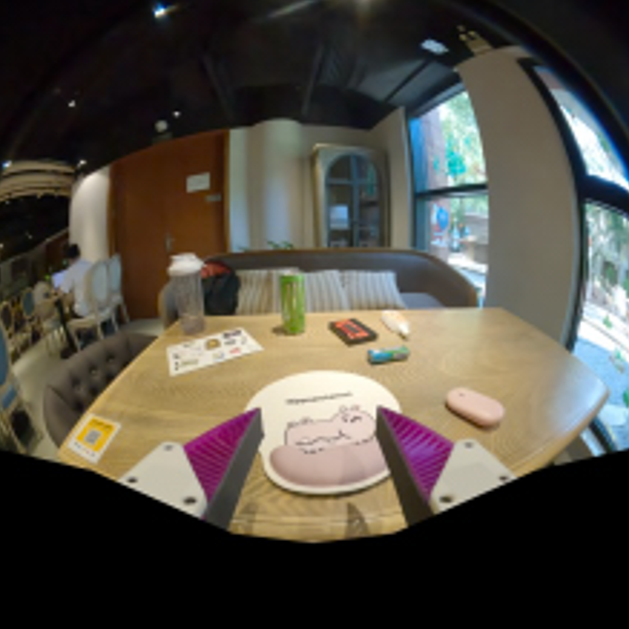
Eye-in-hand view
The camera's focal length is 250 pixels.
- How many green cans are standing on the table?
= There is one green can on the table.
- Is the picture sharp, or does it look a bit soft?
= It looks rather soft and low in resolution, so fine print is hard to read.
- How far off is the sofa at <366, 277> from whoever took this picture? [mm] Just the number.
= 1511
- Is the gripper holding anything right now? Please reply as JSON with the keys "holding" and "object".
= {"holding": false, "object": null}
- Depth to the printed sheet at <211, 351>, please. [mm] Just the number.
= 540
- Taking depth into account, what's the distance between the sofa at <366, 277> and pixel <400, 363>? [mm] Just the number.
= 1099
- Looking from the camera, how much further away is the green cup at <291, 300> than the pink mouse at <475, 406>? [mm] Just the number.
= 299
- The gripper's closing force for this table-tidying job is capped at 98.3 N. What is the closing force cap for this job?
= The closing force is capped at 98.3 N.
